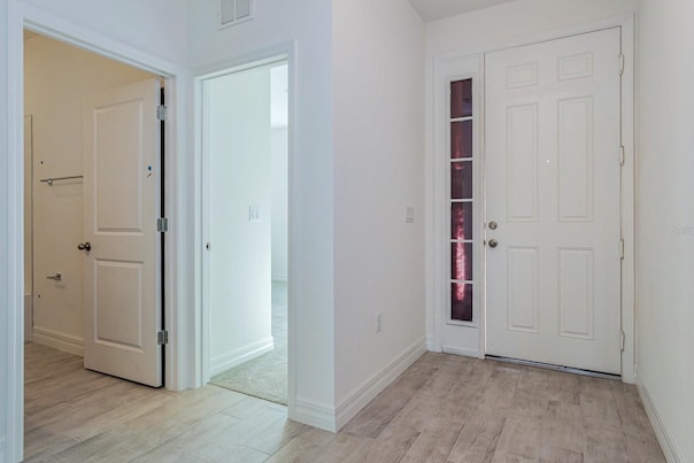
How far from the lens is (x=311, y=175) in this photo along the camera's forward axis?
220cm

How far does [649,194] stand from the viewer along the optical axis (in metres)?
2.27

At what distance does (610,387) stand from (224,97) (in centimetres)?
330

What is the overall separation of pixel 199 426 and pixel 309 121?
1.75m

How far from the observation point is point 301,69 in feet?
7.30

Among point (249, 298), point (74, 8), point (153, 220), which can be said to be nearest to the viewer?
point (74, 8)

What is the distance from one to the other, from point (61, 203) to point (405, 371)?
318 centimetres

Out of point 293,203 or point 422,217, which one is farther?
point 422,217

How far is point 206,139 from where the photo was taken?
107 inches

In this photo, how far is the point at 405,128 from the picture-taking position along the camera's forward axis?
3.06 m

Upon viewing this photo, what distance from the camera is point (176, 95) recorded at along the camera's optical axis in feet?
8.60

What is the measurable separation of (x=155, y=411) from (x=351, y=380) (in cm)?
114

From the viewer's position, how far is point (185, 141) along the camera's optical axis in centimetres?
266

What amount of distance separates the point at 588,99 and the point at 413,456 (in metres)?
2.61

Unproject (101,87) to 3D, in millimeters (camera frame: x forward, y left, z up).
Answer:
(3149, 1907, 1117)

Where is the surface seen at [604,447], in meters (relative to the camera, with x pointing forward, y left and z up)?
(1.95, -1.24, -1.04)

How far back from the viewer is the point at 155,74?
2.56 meters

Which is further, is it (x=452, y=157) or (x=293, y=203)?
(x=452, y=157)

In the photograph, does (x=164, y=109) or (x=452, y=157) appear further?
(x=452, y=157)

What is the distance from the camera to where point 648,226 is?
2.31 m

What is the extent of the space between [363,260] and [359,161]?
60 cm

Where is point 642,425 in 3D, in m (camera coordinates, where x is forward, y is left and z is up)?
(2.14, -1.57, -1.03)

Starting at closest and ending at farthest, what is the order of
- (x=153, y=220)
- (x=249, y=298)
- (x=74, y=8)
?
(x=74, y=8)
(x=153, y=220)
(x=249, y=298)
